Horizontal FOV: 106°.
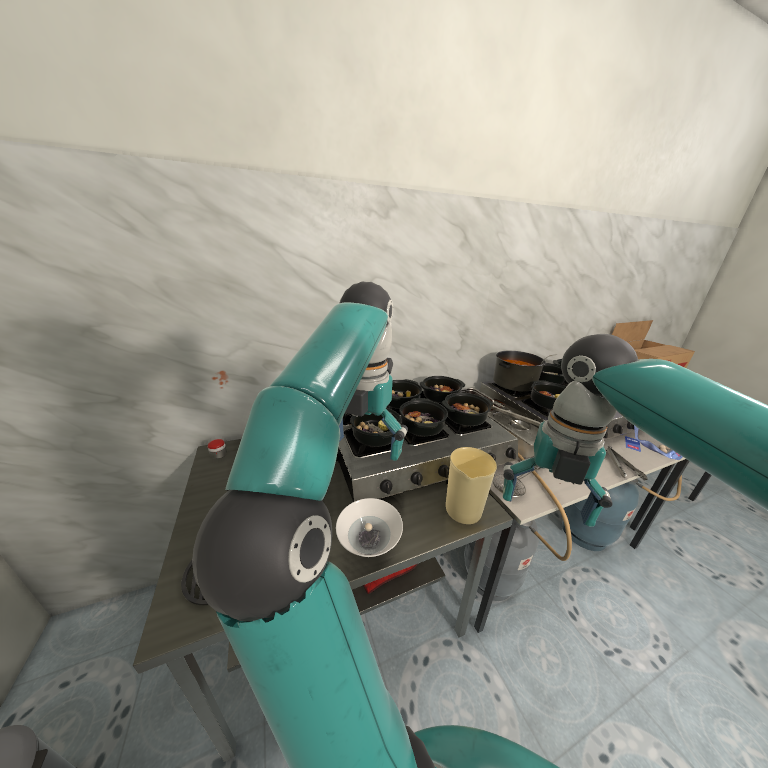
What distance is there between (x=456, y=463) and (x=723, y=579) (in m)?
1.892

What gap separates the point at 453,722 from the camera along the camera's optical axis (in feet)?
3.454

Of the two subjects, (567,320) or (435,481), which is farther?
(567,320)

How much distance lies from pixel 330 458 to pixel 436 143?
1377 millimetres

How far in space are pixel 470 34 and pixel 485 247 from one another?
0.718 metres

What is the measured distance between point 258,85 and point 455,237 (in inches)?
34.19

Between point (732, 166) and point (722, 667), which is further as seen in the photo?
point (732, 166)

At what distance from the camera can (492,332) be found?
161.5 centimetres

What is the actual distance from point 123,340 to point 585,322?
2417 millimetres

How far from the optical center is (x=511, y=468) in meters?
0.430

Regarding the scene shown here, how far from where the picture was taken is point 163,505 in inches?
51.17

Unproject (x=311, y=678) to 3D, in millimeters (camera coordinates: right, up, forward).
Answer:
(-48, -196, 190)

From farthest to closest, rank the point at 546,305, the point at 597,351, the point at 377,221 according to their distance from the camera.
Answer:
the point at 546,305 → the point at 377,221 → the point at 597,351

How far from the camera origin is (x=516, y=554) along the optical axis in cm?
123.8

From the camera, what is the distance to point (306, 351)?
269mm

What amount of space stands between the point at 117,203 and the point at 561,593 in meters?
2.440

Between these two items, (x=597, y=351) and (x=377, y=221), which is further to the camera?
(x=377, y=221)

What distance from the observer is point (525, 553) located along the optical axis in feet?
4.077

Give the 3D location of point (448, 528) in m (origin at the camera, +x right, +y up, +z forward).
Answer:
(0.205, -0.458, 0.905)

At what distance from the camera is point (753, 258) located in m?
2.051

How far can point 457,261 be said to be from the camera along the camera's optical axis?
1359 mm

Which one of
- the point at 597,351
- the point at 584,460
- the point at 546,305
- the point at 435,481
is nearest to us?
the point at 597,351

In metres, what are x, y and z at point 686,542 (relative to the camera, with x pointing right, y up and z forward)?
(1.860, -0.975, 1.756)
